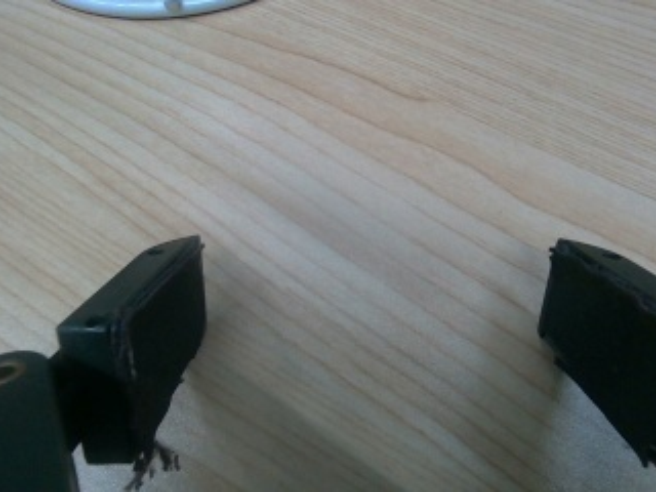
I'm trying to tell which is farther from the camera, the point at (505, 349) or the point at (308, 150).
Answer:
Depth comparison of the point at (505, 349) and the point at (308, 150): the farther is the point at (308, 150).
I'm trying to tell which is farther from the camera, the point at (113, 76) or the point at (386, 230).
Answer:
Depth comparison of the point at (113, 76) and the point at (386, 230): the farther is the point at (113, 76).
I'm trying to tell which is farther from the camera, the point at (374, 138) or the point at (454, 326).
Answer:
Depth comparison of the point at (374, 138) and the point at (454, 326): the farther is the point at (374, 138).
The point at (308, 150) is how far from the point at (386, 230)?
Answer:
A string stretched from the point at (386, 230) to the point at (308, 150) would measure 34 mm.
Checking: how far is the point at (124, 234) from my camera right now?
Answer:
The point at (124, 234) is at a depth of 116 mm.
